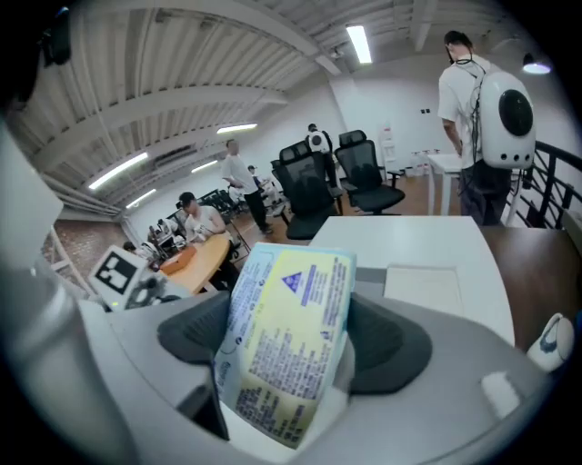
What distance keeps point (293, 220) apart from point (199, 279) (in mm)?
1131

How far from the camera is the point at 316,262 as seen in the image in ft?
0.27

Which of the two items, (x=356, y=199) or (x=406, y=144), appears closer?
(x=356, y=199)

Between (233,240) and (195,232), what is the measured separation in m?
0.61

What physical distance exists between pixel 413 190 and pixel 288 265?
3.10 metres

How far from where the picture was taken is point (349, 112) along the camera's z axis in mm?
2606

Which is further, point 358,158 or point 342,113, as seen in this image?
point 342,113

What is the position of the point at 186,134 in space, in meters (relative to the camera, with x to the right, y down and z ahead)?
(-2.945, -2.687, 2.866)

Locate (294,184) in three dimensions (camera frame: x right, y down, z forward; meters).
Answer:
(0.035, -0.498, 1.481)

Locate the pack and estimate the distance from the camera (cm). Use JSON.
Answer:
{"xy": [289, 351], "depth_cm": 5.9}

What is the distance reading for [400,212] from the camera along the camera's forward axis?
168.9 centimetres

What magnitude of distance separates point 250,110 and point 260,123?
0.70m

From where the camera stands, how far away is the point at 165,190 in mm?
4123

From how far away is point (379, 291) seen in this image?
26.8 cm

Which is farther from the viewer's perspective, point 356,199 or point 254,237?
point 254,237

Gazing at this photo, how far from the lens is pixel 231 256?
156.4 centimetres

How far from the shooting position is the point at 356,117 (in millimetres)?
2585

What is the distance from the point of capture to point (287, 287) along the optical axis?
78 mm
